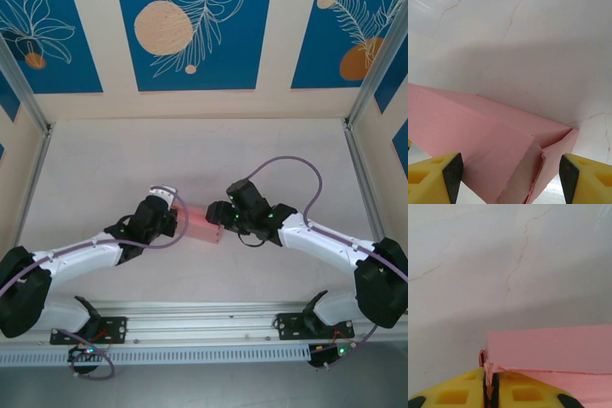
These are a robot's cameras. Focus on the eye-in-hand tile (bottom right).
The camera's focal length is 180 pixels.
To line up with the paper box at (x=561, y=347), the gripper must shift right.
